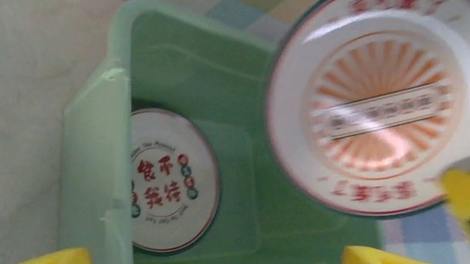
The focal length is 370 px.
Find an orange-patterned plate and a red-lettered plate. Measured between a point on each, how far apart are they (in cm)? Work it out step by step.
Orange-patterned plate: pixel (390, 88), depth ≈ 26.6 cm
Red-lettered plate: pixel (174, 164), depth ≈ 47.1 cm
Offset in the image plane ≈ 19.5 cm
Depth offset = 47.1 - 26.6 = 20.5 cm
Straight-line distance = √(offset in the image plane² + depth offset²) = √(19.5² + 20.5²) = 28.3 cm
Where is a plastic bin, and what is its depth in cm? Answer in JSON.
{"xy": [271, 248], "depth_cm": 54.7}
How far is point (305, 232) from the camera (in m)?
0.518
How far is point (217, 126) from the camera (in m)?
0.581
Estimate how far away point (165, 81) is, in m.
0.428
